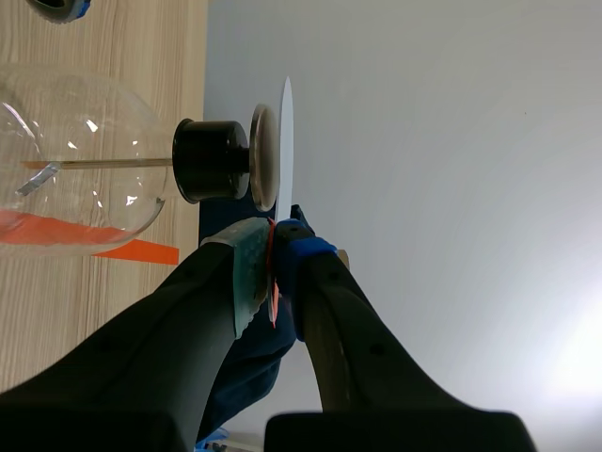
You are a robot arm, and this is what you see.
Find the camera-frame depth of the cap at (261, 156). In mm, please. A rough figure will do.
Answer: 154
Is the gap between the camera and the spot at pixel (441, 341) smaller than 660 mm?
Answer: No.
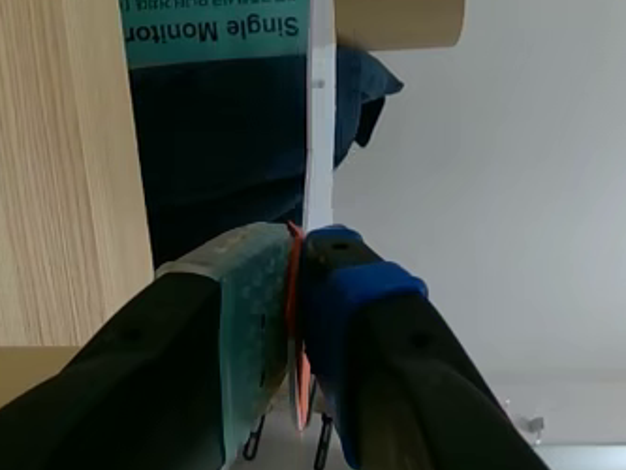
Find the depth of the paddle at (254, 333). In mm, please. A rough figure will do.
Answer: 108
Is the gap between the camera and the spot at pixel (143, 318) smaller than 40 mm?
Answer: No.
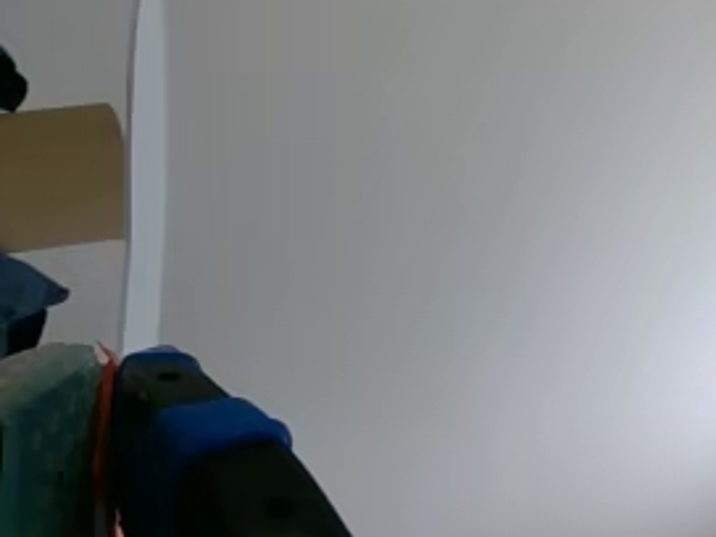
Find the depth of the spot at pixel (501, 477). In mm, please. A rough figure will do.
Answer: 1851
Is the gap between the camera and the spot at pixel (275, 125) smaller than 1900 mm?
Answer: Yes.
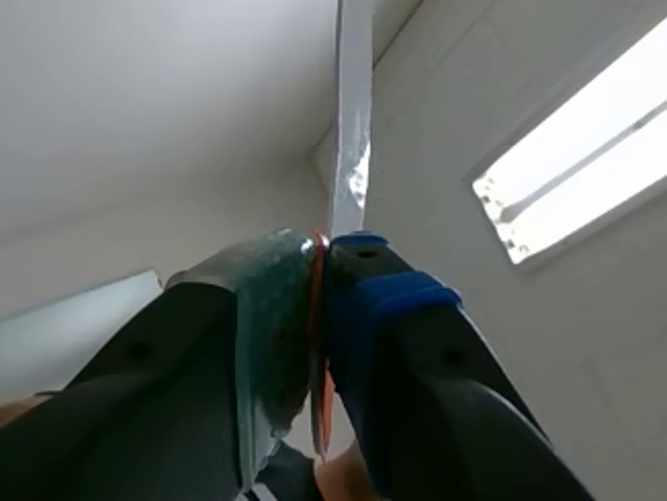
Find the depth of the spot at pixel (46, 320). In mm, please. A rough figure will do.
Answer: 2438
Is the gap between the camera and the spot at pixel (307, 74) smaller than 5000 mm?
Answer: Yes.
